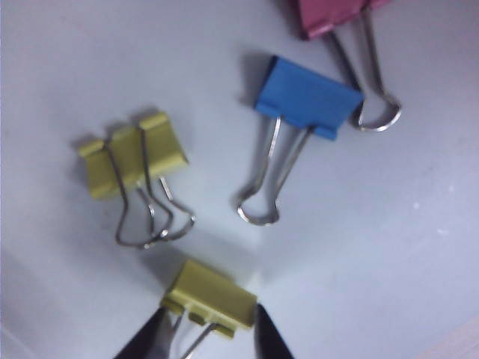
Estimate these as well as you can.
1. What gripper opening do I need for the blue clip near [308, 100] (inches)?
The blue clip near [308, 100]: about 0.6 inches.
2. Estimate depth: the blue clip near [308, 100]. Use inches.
Close to 3.6 inches.
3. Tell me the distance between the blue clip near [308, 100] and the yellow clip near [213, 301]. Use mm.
About 62 millimeters apart.
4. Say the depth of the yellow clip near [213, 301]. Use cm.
Looks like 9.7 centimeters.
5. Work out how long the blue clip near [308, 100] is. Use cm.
I make the blue clip near [308, 100] about 2.5 centimeters.
